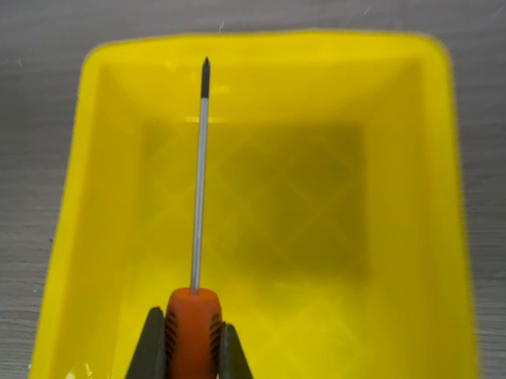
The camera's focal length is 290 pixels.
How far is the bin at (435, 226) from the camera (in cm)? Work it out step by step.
True span ≈ 17.3 cm
Opposite edges: (57, 229), (465, 229)
Apparent span = 465 − 57 = 408 px
Depth = focal length × true span / apparent span = 290 × 17.3 / 408 = 12.3 cm
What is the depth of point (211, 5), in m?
0.240
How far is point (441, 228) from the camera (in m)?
0.114
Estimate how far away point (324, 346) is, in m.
0.171
